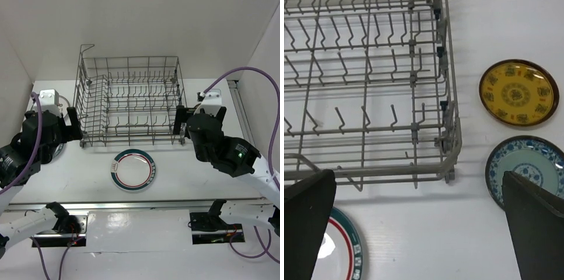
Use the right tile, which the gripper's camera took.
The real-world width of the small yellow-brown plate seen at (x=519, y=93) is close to 0.153 m.
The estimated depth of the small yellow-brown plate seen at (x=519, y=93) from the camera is 0.569 m.
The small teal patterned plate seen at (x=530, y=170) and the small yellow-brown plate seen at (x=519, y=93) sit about 0.158 m from each other.
